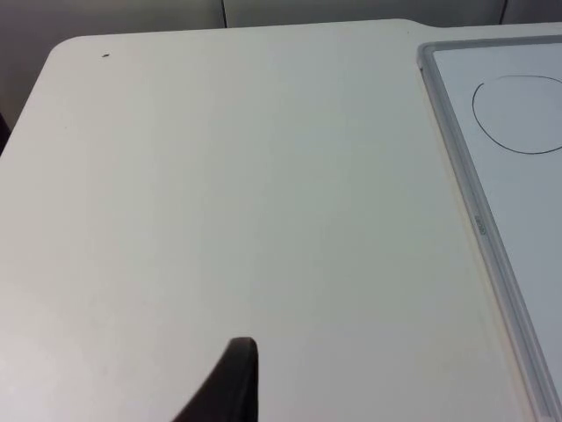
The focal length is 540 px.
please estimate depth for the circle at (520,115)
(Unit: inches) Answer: 22.8
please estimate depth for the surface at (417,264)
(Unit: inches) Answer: 18.4
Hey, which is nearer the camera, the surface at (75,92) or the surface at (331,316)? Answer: surface at (331,316)
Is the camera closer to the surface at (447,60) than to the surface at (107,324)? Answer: No
